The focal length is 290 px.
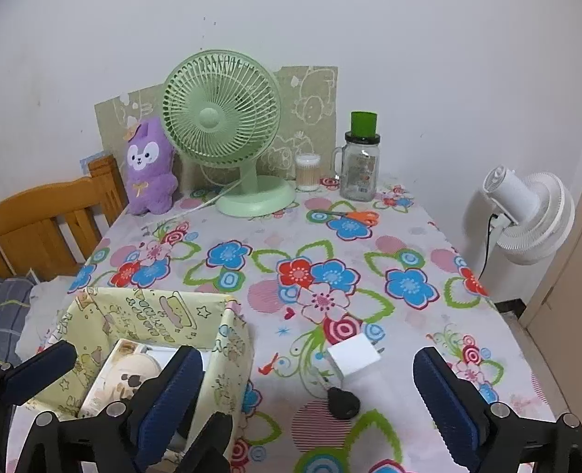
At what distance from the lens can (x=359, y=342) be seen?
0.279 m

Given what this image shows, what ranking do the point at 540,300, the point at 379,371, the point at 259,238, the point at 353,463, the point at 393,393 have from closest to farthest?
the point at 353,463, the point at 393,393, the point at 379,371, the point at 259,238, the point at 540,300

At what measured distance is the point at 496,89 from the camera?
557 mm

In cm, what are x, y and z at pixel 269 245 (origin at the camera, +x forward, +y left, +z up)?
(47.4, 3.6, -1.6)

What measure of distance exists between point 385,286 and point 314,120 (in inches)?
17.08

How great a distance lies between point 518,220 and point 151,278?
0.856 m

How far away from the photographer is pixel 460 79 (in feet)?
1.828

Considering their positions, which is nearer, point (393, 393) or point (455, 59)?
point (393, 393)

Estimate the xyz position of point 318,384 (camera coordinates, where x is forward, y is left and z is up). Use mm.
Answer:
(266, -27, -152)

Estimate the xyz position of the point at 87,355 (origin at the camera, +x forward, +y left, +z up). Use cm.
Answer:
(24.4, 23.6, -12.6)

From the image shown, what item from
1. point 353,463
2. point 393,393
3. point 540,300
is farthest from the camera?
point 540,300

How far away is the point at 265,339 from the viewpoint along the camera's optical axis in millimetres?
317

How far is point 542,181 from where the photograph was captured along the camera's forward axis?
551 millimetres

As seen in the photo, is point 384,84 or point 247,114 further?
point 384,84

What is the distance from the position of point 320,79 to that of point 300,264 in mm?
430

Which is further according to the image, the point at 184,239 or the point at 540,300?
the point at 540,300

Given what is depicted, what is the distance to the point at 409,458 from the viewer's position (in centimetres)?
18.5

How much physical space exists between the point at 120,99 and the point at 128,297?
557 millimetres

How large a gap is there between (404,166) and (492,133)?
0.307 meters

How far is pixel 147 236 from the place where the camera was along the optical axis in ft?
1.730

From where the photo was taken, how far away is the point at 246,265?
435 millimetres

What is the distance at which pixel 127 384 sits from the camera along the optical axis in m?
0.223

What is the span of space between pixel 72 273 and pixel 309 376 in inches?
35.60
